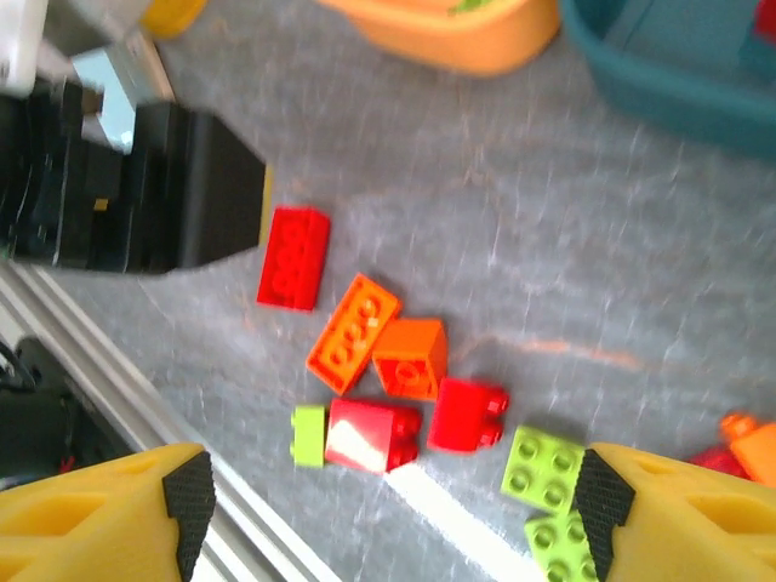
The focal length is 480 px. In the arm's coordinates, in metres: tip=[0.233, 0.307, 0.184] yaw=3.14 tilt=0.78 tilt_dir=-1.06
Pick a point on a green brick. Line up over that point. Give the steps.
Green brick: pixel (543, 464)
Going straight down, the gripper lands at: (538, 417)
Gap right in the image ≈ 0.004 m
Gap up in the image ≈ -0.020 m
Image right, in the arm's axes = (cos(yaw), sin(yaw)) = (cos(3.14), sin(3.14)) = (-1.000, 0.002)
Image up, in the arm's axes = (-sin(yaw), cos(yaw)) = (-0.002, -1.000)
Move = gap right × image right + gap up × image up = 0.004 × (-1.000, 0.002) + (-0.020) × (-0.002, -1.000) = (-0.004, 0.020) m
Target = tip + move = (0.233, 0.307) + (-0.004, 0.020) = (0.229, 0.327) m
Length of the move = √((-0.004)² + 0.020²) = 0.02040 m
Lined up already (within 0.02 m)? 0.02040 ≥ 0.02, so no
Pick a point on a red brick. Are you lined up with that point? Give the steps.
Red brick: pixel (372, 434)
Going straight down, the gripper lands at: (538, 417)
Gap right in the image ≈ -0.078 m
Gap up in the image ≈ -0.008 m
Image right, in the arm's axes = (cos(yaw), sin(yaw)) = (cos(3.14), sin(3.14)) = (-1.000, 0.002)
Image up, in the arm's axes = (-sin(yaw), cos(yaw)) = (-0.002, -1.000)
Move = gap right × image right + gap up × image up = -0.078 × (-1.000, 0.002) + (-0.008) × (-0.002, -1.000) = (0.078, 0.008) m
Target = tip + move = (0.233, 0.307) + (0.078, 0.008) = (0.311, 0.315) m
Length of the move = √(0.078² + 0.008²) = 0.078 m
Lined up (within 0.02 m)? 0.078 ≥ 0.02, so no
